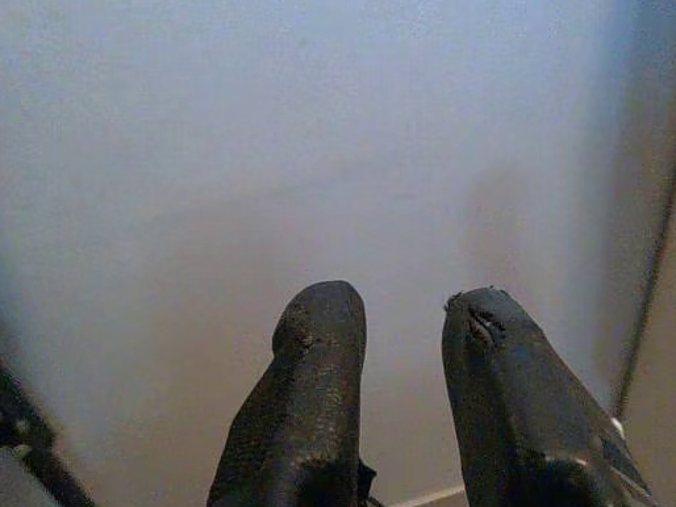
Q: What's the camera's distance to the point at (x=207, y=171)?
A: About 18.6 inches.
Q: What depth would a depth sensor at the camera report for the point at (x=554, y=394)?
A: About 2.5 inches.
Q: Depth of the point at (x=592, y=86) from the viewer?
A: About 19.6 inches.
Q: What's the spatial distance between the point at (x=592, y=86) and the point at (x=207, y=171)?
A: About 14.4 inches.
